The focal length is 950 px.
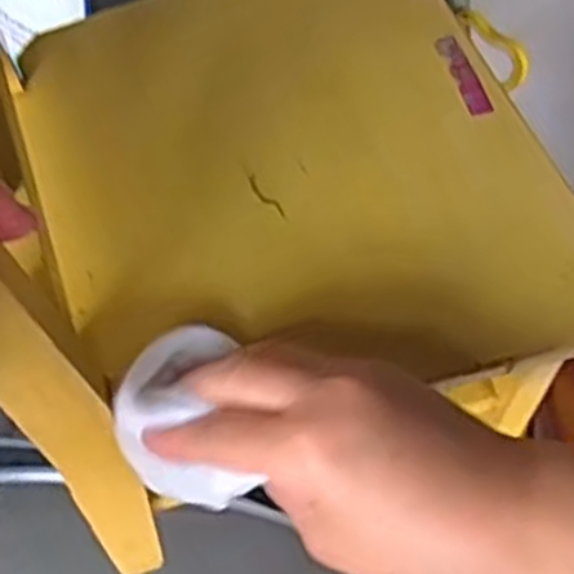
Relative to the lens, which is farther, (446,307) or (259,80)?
(259,80)

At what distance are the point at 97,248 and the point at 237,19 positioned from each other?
15.6 cm

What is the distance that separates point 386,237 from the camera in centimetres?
47.4

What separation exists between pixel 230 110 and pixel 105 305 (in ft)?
0.42

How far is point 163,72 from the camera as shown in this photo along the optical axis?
51.2 cm

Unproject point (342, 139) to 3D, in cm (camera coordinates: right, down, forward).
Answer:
(2.9, -7.8, 49.9)

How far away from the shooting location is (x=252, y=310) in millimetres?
453

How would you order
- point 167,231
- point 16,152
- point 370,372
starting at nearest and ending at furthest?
point 370,372 → point 16,152 → point 167,231

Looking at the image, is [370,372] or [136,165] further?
[136,165]

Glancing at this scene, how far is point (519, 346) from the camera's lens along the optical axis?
45.0 cm

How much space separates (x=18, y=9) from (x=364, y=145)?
372 mm

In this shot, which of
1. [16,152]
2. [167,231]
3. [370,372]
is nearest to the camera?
[370,372]

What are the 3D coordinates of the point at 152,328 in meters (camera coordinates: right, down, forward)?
(-0.063, 0.019, 0.449)

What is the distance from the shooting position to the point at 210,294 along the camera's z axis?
0.46 m

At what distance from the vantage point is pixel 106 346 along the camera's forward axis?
0.44 metres

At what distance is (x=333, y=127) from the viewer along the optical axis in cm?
50.2

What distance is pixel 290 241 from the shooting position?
475mm

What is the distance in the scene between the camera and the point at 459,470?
35.1 centimetres

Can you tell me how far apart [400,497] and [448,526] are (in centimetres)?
2.0

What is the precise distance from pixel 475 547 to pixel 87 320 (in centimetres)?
20.4

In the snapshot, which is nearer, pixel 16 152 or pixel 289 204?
pixel 16 152

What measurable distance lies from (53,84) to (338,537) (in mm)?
294

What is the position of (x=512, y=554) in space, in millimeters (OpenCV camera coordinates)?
(79, 93, 351)
